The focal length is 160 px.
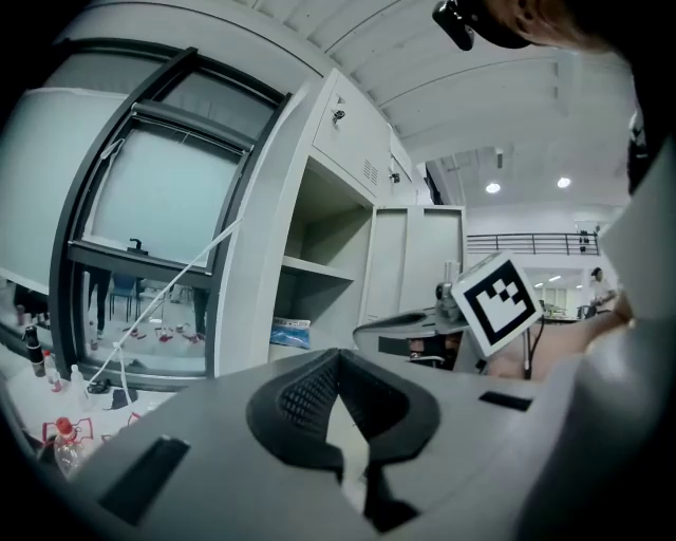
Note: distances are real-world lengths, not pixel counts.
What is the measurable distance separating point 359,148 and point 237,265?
1.653 ft

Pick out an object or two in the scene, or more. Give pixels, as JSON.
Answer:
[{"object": "blue packet", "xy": [292, 333]}]

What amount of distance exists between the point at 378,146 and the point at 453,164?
512.3 cm

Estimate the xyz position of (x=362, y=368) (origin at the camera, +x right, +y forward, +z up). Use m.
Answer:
(0.014, 0.081, -0.055)

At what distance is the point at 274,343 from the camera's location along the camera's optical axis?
357 millimetres

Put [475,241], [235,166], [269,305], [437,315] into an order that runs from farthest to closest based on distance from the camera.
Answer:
1. [475,241]
2. [235,166]
3. [269,305]
4. [437,315]

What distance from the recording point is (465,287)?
0.107 metres

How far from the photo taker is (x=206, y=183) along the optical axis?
27.21 inches

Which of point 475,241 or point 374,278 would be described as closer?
point 374,278

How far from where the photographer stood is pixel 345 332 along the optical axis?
0.472 meters

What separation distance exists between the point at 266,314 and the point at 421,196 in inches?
37.95

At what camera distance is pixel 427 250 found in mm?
388

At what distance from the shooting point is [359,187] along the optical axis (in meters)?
0.405

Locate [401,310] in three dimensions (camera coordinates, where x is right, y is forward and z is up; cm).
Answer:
(16.1, 38.1, -10.1)

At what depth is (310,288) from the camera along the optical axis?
2.101 feet

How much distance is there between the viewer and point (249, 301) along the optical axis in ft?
0.862

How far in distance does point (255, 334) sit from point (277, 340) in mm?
141

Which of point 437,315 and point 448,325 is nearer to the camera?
point 448,325
